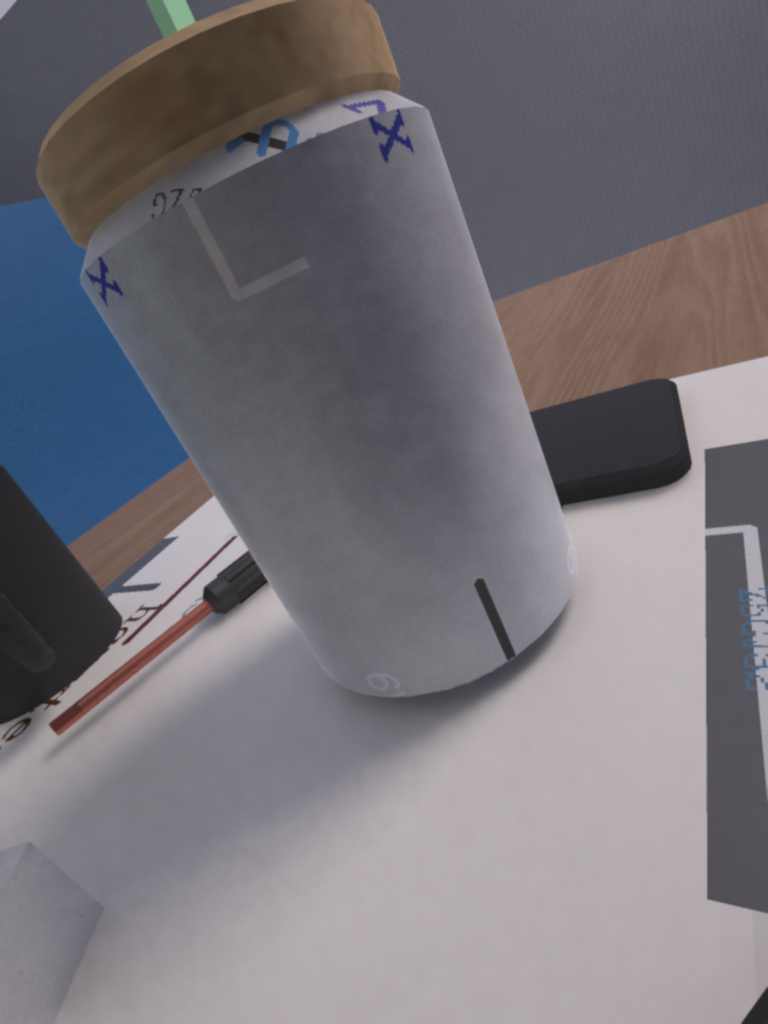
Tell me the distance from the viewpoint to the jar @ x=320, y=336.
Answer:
Roughly 0.096 metres.
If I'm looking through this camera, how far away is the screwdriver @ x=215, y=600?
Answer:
Roughly 0.216 metres.
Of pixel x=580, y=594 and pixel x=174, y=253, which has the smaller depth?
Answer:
Pixel x=174, y=253.
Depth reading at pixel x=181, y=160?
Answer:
Roughly 0.088 metres.
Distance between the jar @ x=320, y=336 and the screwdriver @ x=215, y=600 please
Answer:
Roughly 0.146 metres.
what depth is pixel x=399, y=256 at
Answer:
Roughly 0.097 metres.
